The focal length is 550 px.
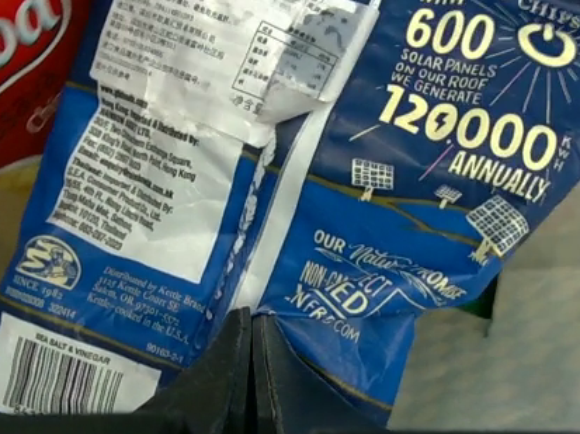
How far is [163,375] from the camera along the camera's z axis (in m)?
0.143

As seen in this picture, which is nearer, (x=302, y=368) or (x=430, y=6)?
(x=302, y=368)

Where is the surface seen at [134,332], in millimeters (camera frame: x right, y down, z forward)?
(-42, 31, 145)

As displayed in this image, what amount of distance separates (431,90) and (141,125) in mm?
78

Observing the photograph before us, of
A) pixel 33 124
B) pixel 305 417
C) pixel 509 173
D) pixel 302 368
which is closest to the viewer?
pixel 305 417

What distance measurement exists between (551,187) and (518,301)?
4.15 inches

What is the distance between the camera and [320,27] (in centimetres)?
14.8

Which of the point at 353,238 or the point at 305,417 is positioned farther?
the point at 353,238

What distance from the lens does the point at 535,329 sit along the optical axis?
8.76 inches

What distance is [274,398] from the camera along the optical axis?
8.2 centimetres

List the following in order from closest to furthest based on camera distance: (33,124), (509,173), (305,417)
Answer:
(305,417), (509,173), (33,124)

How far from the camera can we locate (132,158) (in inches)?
6.00

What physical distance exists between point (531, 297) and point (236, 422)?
0.192 meters

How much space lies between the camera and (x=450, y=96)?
0.145 metres

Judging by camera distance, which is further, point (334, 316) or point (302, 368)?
point (334, 316)

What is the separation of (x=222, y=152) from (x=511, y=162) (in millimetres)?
74

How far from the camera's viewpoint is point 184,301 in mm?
146

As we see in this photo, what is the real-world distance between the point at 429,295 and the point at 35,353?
0.106 m

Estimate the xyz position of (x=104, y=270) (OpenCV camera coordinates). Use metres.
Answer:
(-0.051, 0.015, 0.148)

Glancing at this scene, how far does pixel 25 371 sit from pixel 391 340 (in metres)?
0.098

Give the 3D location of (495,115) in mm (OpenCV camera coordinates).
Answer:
(51, -25, 144)

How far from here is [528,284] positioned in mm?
237

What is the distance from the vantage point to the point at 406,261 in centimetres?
14.6
